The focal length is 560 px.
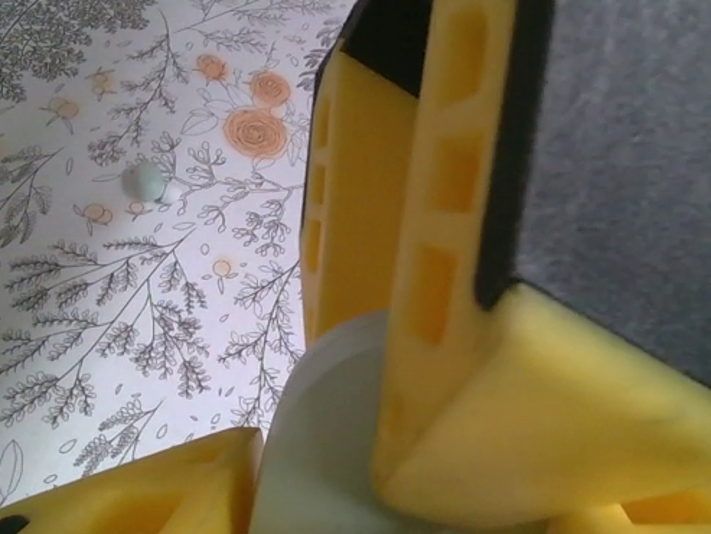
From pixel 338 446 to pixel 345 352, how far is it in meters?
0.01

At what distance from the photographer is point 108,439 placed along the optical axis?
0.25 meters

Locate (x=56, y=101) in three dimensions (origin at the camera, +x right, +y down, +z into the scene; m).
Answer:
(-0.164, -0.091, 0.311)

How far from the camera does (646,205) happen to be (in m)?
0.04

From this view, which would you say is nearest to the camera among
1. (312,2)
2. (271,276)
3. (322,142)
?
(322,142)

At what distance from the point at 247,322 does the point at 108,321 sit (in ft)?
0.21

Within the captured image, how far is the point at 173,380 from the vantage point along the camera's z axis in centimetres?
26.8

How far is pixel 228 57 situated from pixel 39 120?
0.408ft

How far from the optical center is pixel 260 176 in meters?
0.34

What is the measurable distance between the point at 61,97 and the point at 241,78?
0.11 metres

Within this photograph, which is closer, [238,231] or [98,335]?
[98,335]

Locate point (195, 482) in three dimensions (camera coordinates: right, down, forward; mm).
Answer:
(-20, 27, 73)

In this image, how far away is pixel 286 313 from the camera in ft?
0.99

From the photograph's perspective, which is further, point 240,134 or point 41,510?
point 240,134

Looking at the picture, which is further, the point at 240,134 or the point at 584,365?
the point at 240,134

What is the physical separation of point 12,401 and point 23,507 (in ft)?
0.67

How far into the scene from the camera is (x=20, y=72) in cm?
31.1

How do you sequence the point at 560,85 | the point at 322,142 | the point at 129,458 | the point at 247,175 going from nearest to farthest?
the point at 560,85, the point at 322,142, the point at 129,458, the point at 247,175

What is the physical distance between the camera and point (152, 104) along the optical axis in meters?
0.33

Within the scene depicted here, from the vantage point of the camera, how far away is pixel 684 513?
64 mm

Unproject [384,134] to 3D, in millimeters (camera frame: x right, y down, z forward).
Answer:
(5, -23, 99)

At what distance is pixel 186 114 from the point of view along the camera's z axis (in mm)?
337

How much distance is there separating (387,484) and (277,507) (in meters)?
0.02
